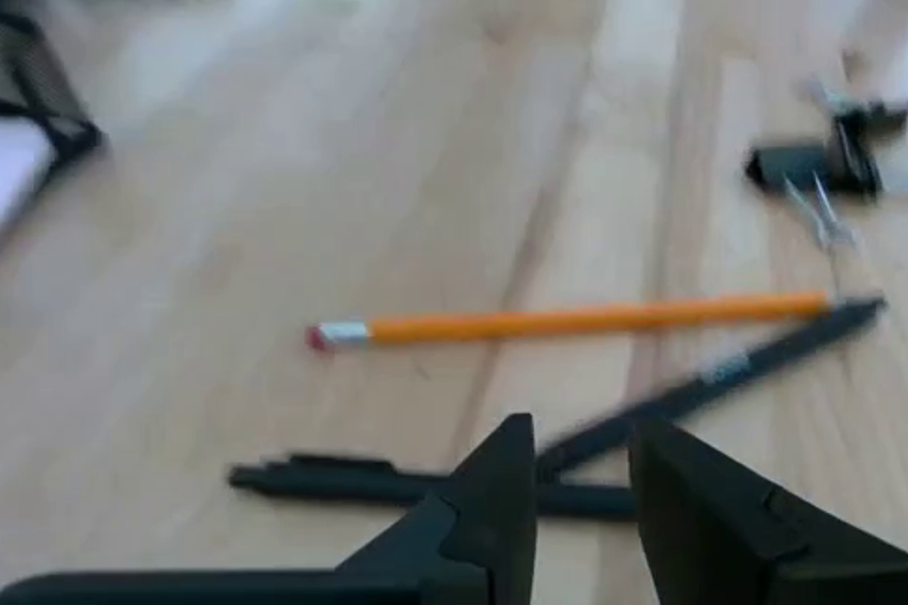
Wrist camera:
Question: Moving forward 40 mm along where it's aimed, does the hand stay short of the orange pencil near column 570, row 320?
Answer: yes

